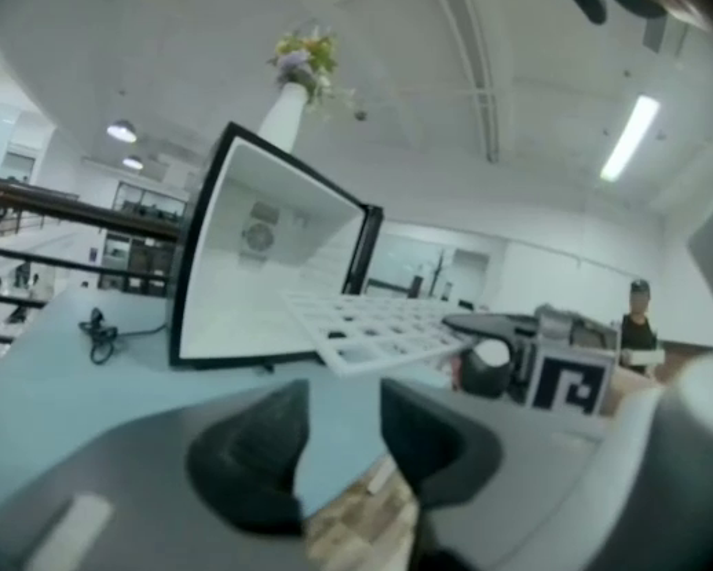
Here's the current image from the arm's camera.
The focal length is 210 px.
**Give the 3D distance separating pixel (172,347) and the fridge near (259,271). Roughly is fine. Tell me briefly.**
Roughly 0.3 meters in a straight line.

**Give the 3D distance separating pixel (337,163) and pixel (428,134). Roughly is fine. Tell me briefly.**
Roughly 1.9 meters in a straight line.

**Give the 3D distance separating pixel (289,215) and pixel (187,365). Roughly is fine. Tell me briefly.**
Roughly 0.5 meters in a straight line.

